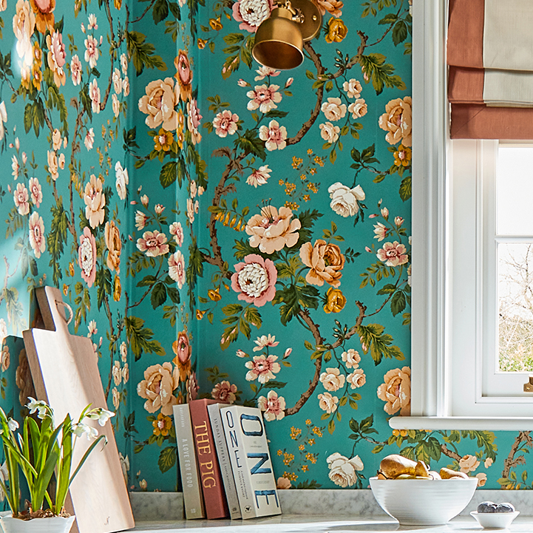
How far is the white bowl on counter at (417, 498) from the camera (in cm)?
282.2
